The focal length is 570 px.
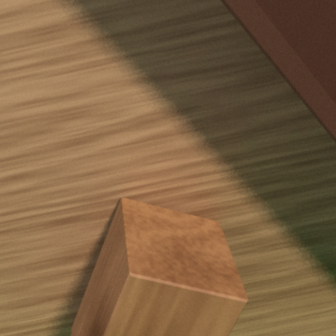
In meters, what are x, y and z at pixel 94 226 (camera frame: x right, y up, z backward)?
(-0.020, -0.016, -0.153)

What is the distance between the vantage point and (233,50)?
0.442 ft

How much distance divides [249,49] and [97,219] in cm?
5.9

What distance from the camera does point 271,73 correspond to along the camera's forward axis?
0.455 feet

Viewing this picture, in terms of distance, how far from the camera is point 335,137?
0.410 ft

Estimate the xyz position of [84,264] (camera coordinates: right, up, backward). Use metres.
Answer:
(-0.023, -0.027, -0.159)

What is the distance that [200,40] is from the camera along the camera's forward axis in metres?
0.13

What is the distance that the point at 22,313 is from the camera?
6.46 inches

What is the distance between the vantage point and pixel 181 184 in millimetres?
150

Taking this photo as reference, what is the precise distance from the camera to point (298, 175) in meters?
0.15

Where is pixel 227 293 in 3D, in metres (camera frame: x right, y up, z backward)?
(0.013, -0.028, -0.129)

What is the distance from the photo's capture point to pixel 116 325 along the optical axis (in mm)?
128

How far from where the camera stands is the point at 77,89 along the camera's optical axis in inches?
5.28
